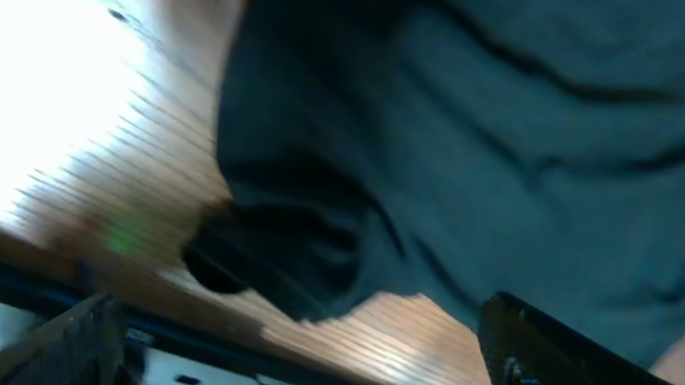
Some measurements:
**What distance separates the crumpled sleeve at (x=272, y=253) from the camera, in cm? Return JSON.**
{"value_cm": 20.2}

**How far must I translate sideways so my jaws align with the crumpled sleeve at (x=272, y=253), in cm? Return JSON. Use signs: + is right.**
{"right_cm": -1.3}

